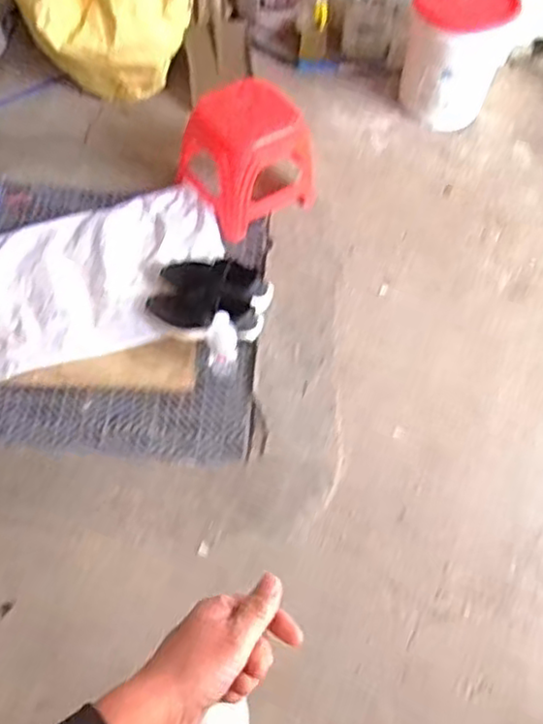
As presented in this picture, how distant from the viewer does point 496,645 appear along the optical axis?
1468 millimetres

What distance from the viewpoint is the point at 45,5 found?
1.770 m

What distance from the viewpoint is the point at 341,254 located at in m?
1.895

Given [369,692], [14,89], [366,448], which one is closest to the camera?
[369,692]

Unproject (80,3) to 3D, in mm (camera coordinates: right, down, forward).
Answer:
(-547, -1030, 1854)

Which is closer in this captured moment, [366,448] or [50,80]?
[366,448]

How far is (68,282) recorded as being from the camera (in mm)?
1780

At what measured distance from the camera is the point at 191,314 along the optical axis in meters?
1.656

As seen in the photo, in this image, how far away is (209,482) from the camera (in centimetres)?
158.2

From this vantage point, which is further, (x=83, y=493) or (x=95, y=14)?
(x=95, y=14)

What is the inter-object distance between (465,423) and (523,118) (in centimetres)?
111.6

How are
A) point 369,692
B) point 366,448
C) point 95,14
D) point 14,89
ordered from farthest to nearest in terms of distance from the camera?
point 14,89 > point 95,14 > point 366,448 > point 369,692

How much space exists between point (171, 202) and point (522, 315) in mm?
1019

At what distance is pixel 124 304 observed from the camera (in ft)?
5.765

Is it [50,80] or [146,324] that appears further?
[50,80]

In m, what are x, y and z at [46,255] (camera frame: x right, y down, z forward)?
(-0.623, -0.295, 1.810)

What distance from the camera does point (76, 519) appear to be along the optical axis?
1.529m

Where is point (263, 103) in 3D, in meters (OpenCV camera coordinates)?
(-0.021, -0.663, 1.688)

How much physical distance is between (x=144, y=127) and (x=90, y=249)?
0.477 m

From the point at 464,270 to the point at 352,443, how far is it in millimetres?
621

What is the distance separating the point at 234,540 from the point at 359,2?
5.613 feet

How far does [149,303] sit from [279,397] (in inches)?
16.01

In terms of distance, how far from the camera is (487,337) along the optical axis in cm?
180.8
